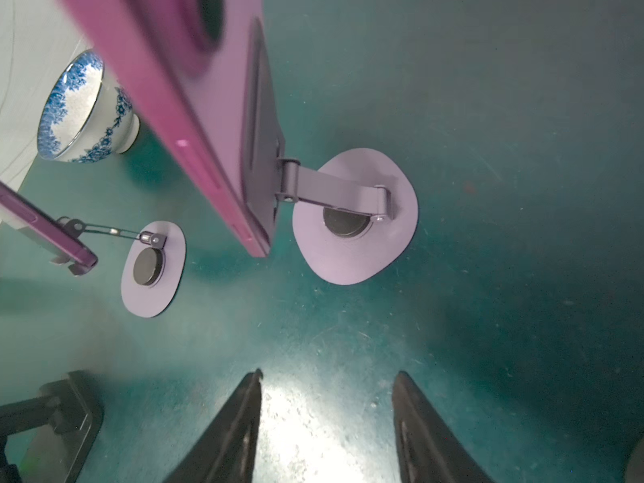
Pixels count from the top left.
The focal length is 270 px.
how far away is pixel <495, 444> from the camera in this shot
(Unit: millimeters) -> roughly 128 millimeters
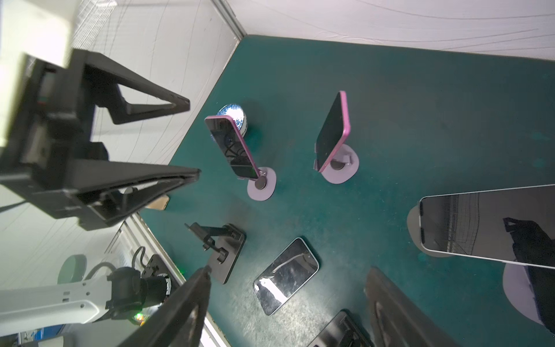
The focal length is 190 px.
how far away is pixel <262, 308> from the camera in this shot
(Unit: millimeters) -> roughly 401 millimeters
